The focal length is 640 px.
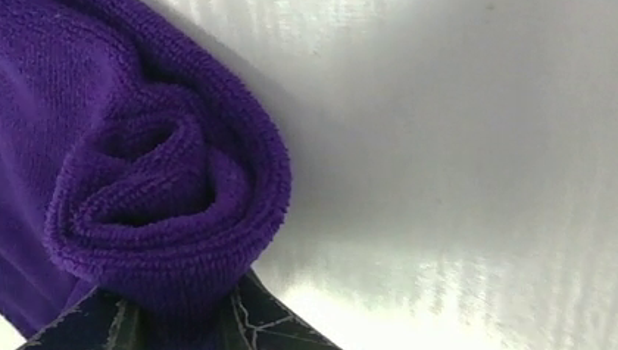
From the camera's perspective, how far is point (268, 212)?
4.69 inches

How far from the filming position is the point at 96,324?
3.50 inches

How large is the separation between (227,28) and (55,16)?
0.04 m

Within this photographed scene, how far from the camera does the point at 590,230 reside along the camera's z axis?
0.362 feet

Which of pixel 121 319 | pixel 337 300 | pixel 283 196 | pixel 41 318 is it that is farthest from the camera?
pixel 41 318

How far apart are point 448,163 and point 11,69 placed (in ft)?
0.31

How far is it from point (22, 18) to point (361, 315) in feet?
0.32

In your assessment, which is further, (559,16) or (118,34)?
(118,34)

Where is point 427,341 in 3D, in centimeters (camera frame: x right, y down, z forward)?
(2.4, 3.5, 14.0)

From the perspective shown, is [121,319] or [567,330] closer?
[121,319]

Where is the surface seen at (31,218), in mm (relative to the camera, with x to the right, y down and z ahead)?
(-77, 12, 167)

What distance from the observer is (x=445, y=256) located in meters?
0.13

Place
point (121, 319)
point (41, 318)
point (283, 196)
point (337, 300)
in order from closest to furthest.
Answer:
1. point (121, 319)
2. point (283, 196)
3. point (337, 300)
4. point (41, 318)

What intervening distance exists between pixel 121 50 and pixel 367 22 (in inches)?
1.92

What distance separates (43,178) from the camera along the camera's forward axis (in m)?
0.15

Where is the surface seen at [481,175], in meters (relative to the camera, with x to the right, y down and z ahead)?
(0.028, 0.000, 0.114)

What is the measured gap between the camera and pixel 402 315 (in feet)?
0.46

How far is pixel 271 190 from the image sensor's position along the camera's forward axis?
0.397 ft

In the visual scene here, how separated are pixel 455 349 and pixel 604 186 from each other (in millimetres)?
49

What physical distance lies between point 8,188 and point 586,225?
0.14 m

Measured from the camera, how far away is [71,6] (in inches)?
5.07

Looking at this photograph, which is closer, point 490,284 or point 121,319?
point 121,319

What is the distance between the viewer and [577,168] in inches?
4.16
